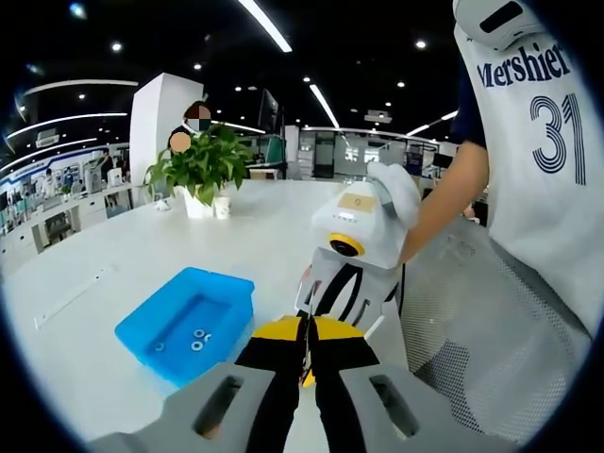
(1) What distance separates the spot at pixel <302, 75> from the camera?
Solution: about 302.2 cm
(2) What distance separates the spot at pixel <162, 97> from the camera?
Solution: about 202.7 cm
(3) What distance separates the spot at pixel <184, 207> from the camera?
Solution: about 82.1 cm
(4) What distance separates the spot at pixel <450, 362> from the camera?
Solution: about 14.8 cm
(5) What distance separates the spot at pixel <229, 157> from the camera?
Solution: about 58.9 cm
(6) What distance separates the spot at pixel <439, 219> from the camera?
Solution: about 18.8 cm
